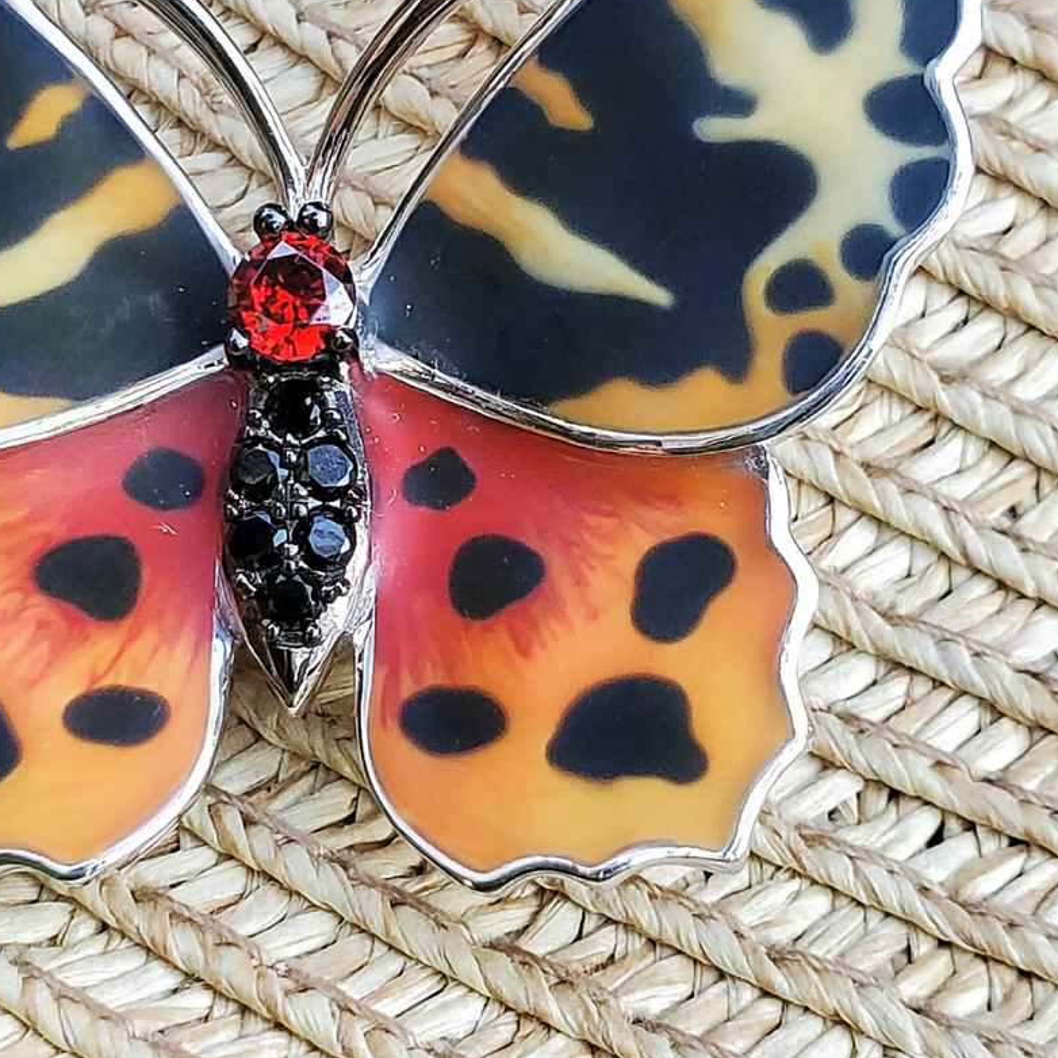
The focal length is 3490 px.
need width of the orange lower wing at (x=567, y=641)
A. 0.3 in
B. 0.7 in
B
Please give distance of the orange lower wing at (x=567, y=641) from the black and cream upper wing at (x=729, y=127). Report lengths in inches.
0.8 in
